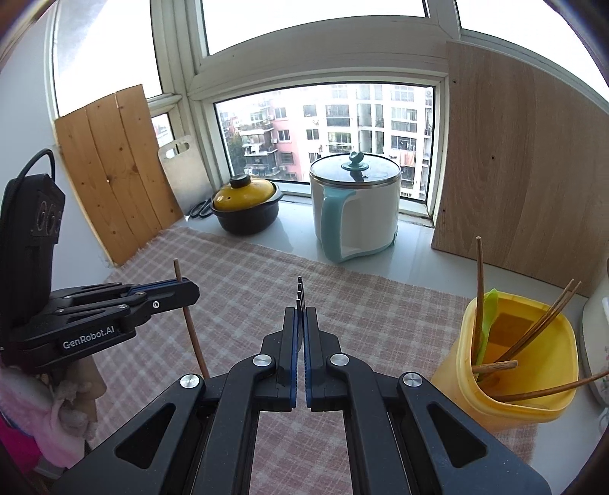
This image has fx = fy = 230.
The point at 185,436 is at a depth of 4.4cm.
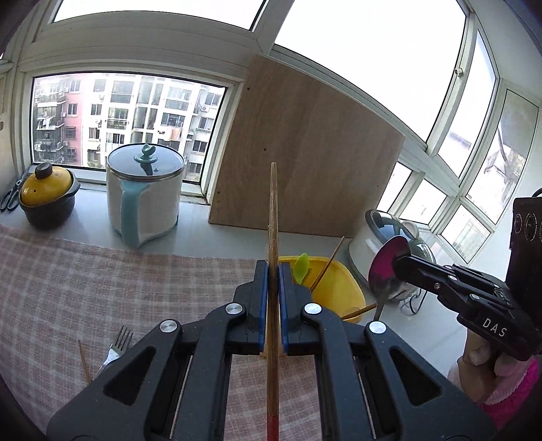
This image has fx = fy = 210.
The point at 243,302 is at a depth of 8.6cm.
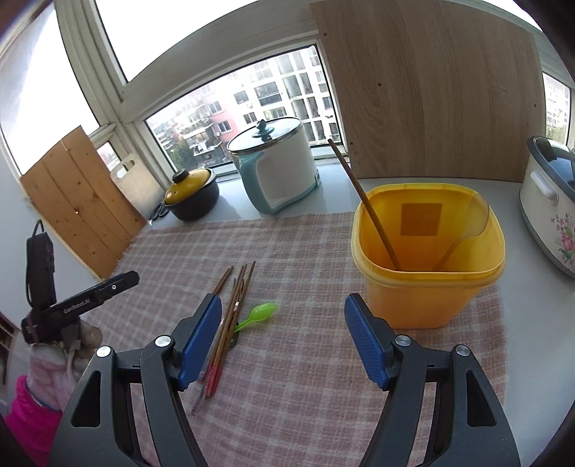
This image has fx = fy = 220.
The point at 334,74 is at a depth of 33.2cm.
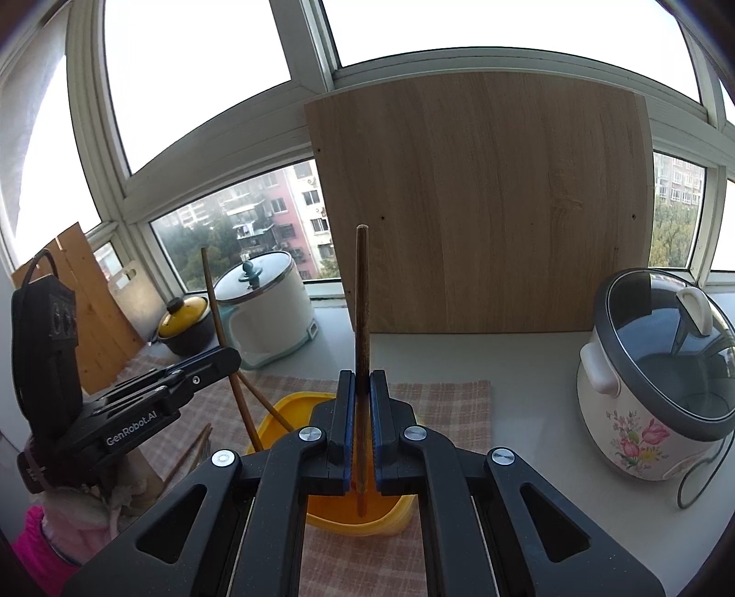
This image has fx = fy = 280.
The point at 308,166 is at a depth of 49.9cm.
